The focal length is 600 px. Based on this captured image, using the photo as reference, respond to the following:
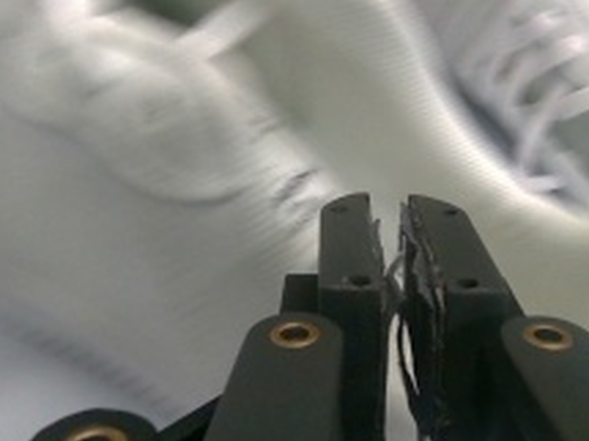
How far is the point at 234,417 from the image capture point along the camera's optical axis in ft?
0.204

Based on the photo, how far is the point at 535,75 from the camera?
0.233 m

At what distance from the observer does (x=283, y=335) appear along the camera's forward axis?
0.258 feet

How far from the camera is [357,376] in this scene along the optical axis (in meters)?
0.086

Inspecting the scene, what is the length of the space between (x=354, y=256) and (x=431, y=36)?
0.670 feet

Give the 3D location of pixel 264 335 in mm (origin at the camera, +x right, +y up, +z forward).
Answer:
(-4, -15, 77)

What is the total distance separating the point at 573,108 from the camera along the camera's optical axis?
222 millimetres

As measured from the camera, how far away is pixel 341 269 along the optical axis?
8.9 cm

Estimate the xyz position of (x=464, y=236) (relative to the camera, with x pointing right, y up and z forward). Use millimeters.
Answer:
(28, -3, 96)

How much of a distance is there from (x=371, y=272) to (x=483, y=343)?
0.063ft

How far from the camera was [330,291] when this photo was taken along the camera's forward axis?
0.276 feet

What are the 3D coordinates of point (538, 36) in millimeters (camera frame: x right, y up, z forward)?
(95, 71, 227)

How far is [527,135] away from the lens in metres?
0.243

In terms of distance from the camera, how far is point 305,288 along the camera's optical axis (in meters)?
0.094
